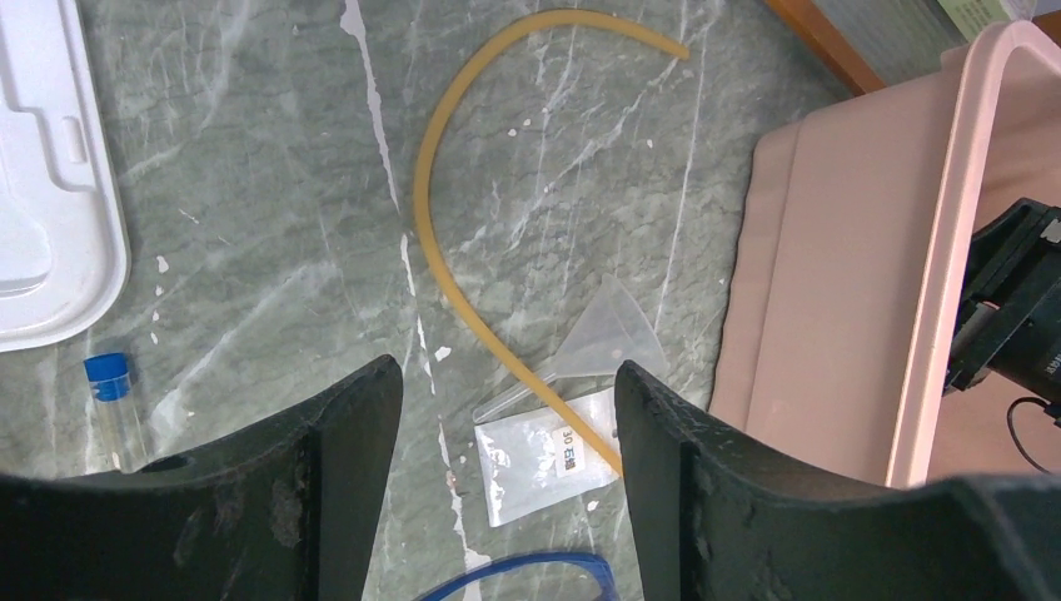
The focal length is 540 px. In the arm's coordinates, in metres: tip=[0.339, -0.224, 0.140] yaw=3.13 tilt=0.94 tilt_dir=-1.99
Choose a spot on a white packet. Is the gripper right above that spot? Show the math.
White packet: pixel (539, 462)
Spot straight below the gripper: (388, 324)
Error right in the image ≈ 0.086 m
Error up in the image ≈ -0.082 m
Image right, in the arm's axes = (cos(yaw), sin(yaw)) = (cos(3.13), sin(3.13)) = (-1.000, 0.012)
Image up, in the arm's axes = (-sin(yaw), cos(yaw)) = (-0.012, -1.000)
Move = error right × image right + error up × image up = 0.086 × (-1.000, 0.012) + (-0.082) × (-0.012, -1.000) = (-0.085, 0.083) m
Target = tip + move = (0.339, -0.224) + (-0.085, 0.083) = (0.254, -0.141) m
Distance to move = √((-0.085)² + 0.083²) = 0.119 m
Lined up (within 0.02 m)? 0.119 ≥ 0.02, so no
